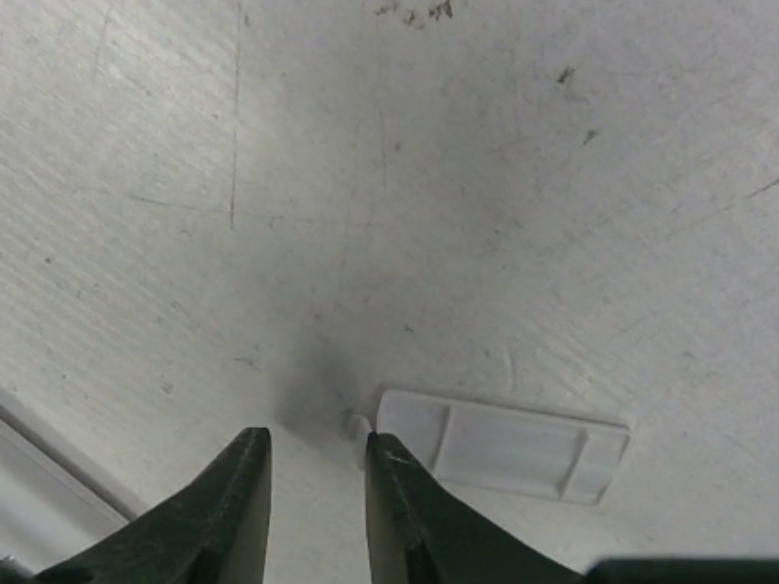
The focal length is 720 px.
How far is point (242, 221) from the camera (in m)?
0.137
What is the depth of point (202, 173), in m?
0.132
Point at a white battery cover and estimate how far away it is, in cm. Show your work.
Location: (506, 448)
Edges: (375, 428), (618, 468)
Apparent size = √((618 - 375)² + (468 - 428)²) = 246 px
Physical size ≈ 5.6 cm
Depth = focal length × physical size / apparent size = 720 × 5.6 / 246 = 16.4 cm
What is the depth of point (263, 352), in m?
0.152
